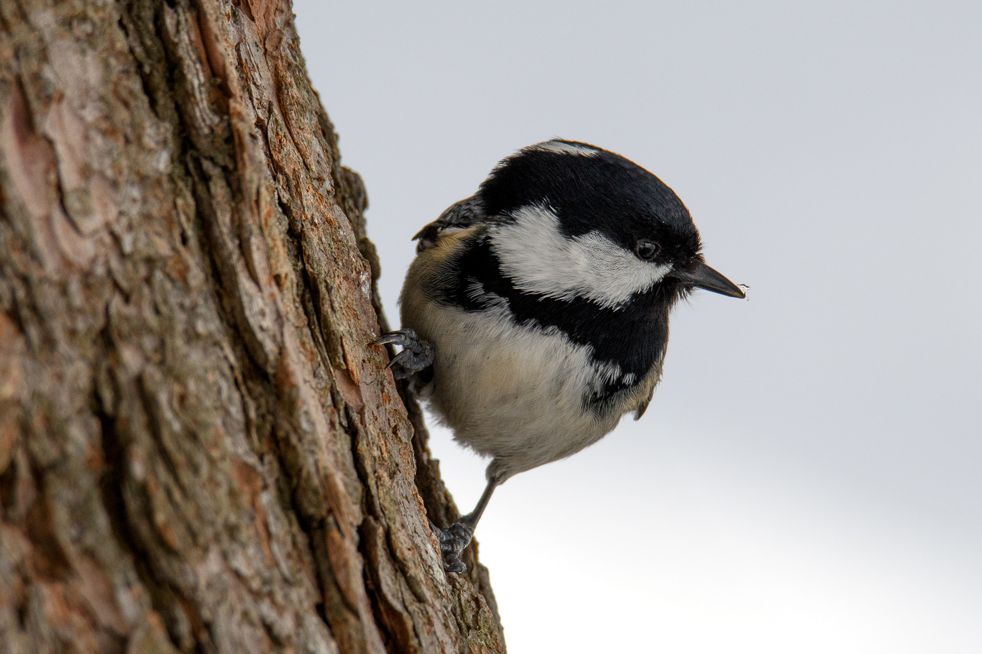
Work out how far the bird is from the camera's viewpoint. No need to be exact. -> 14 cm
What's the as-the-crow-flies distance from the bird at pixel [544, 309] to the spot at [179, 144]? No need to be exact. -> 5 cm
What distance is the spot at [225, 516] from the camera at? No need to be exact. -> 9 cm
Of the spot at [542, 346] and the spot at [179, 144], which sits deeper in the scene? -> the spot at [542, 346]
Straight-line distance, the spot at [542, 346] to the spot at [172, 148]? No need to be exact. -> 5 cm
